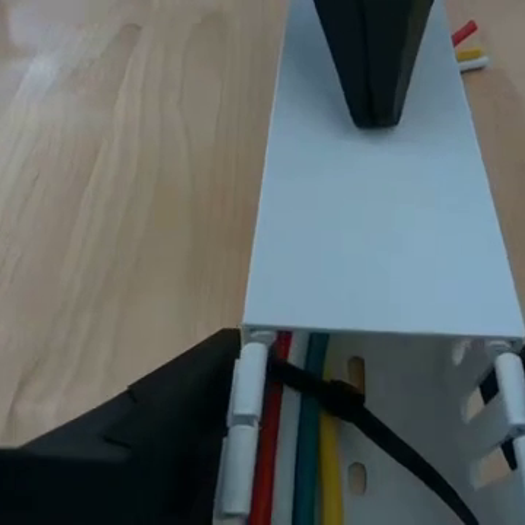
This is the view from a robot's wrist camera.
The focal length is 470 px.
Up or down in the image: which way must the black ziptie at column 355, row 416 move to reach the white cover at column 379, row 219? up
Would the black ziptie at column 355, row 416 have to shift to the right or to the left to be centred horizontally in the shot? left
